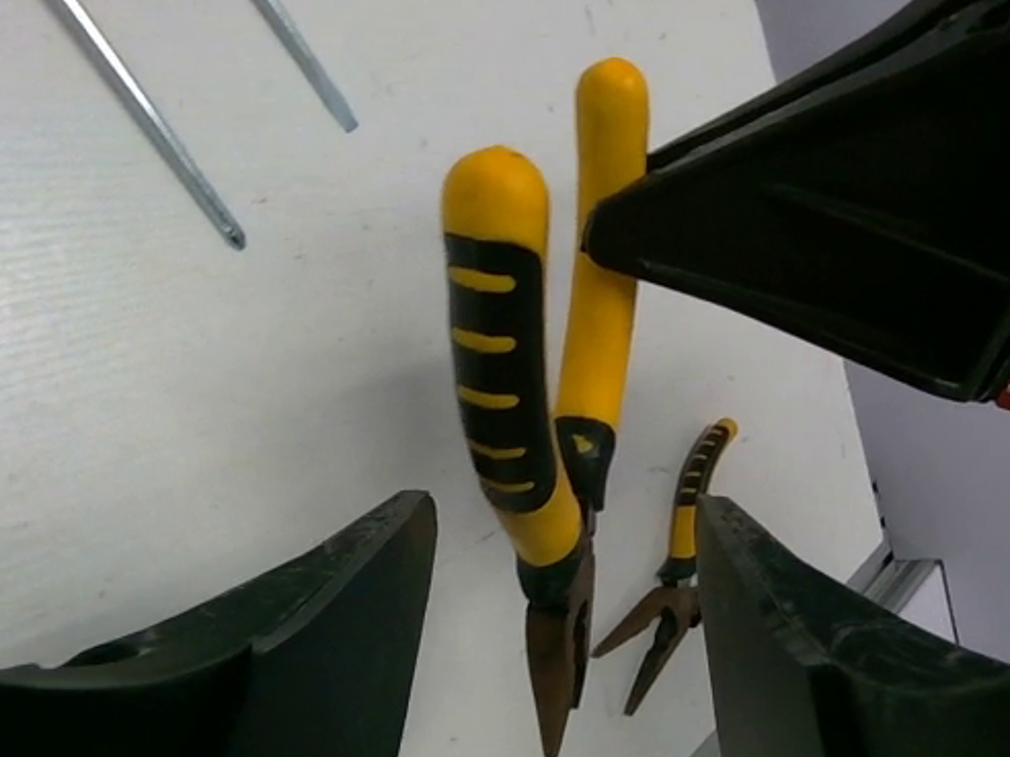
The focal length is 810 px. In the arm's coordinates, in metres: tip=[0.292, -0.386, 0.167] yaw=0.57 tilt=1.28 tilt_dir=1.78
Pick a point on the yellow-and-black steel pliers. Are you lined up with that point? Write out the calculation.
Yellow-and-black steel pliers: at (524, 456)
Spot straight below the gripper: (561, 512)
Offset right in the picture ≈ -0.026 m
Offset up in the picture ≈ 0.005 m
Picture right, in the arm's axes = (cos(yaw), sin(yaw)) = (cos(0.57), sin(0.57)) = (0.842, 0.540)
Picture up, in the arm's axes = (-sin(yaw), cos(yaw)) = (-0.540, 0.842)
Move = offset right * picture right + offset up * picture up = -0.026 * (0.842, 0.540) + 0.005 * (-0.540, 0.842) = (-0.025, -0.010) m
Target = tip + move = (0.292, -0.386) + (-0.025, -0.010) = (0.267, -0.396) m
Distance to move = sqrt((-0.025)^2 + (-0.010)^2) = 0.027 m
Lined up (within 0.02 m)? 0.027 >= 0.02, so no
